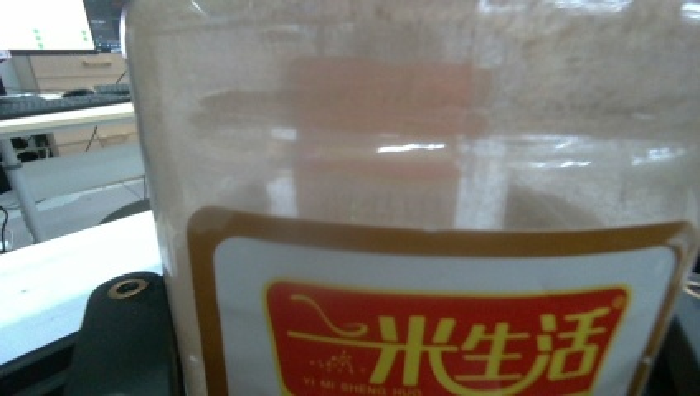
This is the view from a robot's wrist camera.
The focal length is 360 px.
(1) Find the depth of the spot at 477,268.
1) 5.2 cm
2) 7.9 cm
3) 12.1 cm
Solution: 1
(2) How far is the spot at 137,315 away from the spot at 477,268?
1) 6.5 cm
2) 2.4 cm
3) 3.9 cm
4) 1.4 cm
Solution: 1
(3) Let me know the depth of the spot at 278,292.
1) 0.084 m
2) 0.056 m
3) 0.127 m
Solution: 2
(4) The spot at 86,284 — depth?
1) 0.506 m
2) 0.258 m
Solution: 2
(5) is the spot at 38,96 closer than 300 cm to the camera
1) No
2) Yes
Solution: 2
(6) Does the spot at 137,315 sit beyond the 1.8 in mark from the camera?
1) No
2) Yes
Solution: 2
